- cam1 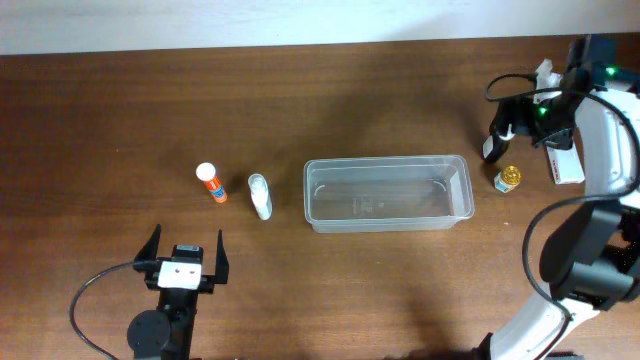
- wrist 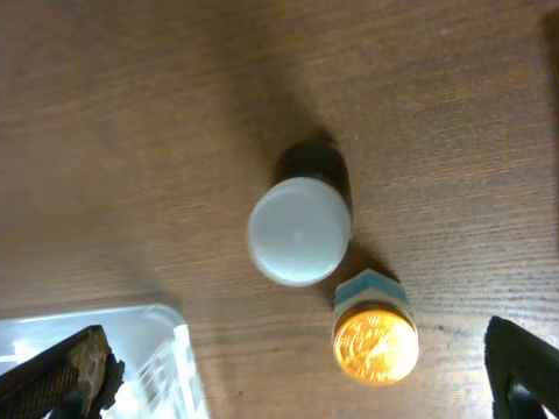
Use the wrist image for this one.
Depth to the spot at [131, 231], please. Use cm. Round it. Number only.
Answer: 25
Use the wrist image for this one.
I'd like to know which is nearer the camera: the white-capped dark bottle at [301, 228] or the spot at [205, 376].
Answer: white-capped dark bottle at [301, 228]
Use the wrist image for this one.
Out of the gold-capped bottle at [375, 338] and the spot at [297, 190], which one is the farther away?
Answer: gold-capped bottle at [375, 338]
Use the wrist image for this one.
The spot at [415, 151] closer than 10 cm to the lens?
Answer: No
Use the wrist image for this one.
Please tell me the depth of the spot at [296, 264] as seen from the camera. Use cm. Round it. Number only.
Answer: 11
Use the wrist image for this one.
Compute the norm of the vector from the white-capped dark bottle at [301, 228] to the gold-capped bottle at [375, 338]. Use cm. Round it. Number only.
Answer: 9
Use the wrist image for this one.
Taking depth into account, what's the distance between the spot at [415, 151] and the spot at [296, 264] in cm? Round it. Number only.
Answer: 13
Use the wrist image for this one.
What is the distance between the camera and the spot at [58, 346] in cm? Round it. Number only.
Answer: 8
